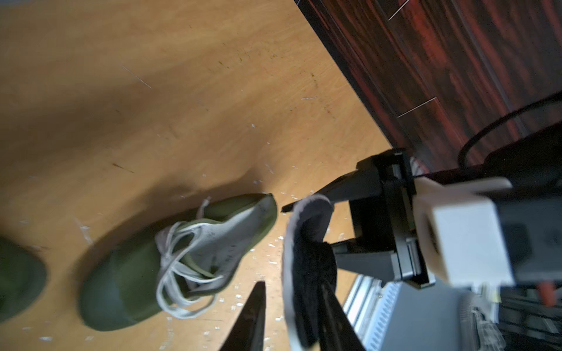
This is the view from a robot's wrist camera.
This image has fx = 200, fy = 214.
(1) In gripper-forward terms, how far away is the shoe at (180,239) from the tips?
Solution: 4.5 in.
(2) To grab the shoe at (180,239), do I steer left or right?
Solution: Left.
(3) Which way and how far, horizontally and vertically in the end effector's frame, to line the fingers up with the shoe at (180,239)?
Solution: 5.0 in to the left, then 3.2 in down.
